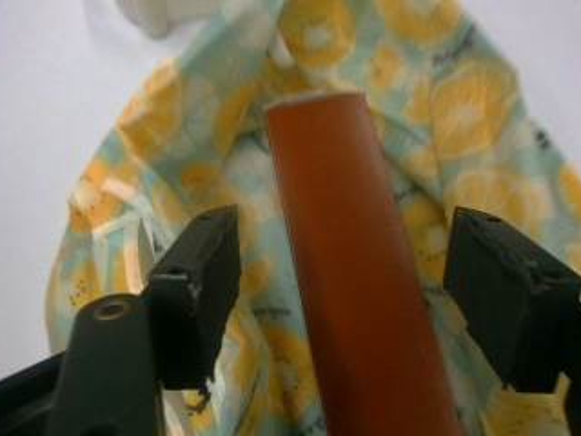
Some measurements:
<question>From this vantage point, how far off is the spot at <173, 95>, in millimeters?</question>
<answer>Looking through the camera, the spot at <173, 95> is about 158 mm away.</answer>
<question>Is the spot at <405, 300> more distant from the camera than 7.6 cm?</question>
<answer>yes</answer>
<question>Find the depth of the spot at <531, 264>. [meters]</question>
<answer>The spot at <531, 264> has a depth from the camera of 0.069 m.</answer>
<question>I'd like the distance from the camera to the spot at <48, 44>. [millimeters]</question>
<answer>From the lens, the spot at <48, 44> is about 251 mm away.</answer>
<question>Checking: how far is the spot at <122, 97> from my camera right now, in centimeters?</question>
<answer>The spot at <122, 97> is at a depth of 24.2 cm.</answer>
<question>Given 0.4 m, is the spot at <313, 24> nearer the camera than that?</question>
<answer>yes</answer>
